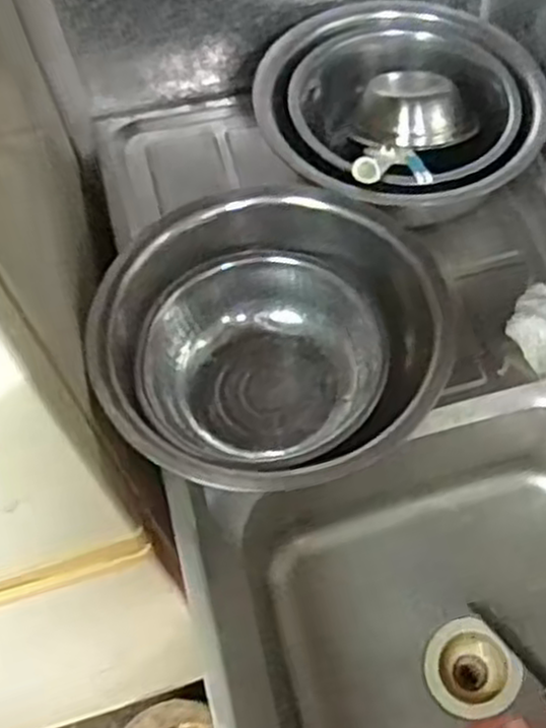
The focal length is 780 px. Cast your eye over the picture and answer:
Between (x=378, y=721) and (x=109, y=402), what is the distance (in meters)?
0.43

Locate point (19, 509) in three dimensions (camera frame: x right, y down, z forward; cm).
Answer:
(-21.1, 12.7, 71.2)

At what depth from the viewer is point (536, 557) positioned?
2.815 feet

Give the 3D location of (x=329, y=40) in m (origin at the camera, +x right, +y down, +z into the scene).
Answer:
(0.073, -0.384, 0.958)

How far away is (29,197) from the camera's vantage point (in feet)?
3.02

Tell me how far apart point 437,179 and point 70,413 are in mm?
462

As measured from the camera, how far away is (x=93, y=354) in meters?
0.75

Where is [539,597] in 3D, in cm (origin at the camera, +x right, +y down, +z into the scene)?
(30.4, 26.8, 84.2)

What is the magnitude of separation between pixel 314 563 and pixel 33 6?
0.69 metres

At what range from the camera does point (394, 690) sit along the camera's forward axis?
82.3 centimetres

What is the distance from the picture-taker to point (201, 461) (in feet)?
2.31

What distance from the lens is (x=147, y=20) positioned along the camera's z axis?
0.99 metres

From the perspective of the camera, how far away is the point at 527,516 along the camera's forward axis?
87.5 centimetres

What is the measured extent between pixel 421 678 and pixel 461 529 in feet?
0.57

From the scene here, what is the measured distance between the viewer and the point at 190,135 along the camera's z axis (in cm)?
105.6

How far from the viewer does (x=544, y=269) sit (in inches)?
34.87
